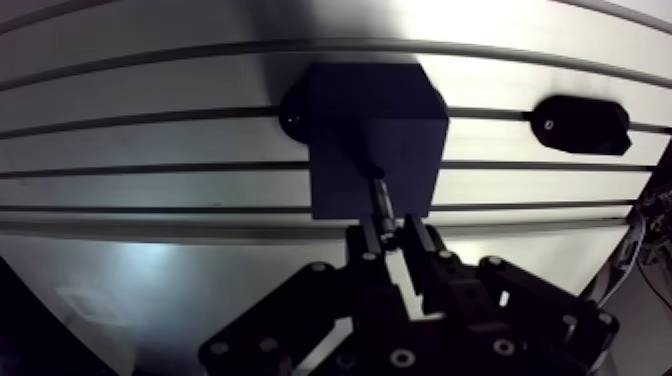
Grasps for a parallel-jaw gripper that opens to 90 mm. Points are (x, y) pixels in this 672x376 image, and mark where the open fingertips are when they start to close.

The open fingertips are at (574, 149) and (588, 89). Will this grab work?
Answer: Yes

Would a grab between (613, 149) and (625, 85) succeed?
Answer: Yes

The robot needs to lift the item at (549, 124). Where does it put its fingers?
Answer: [[588, 157], [603, 79]]

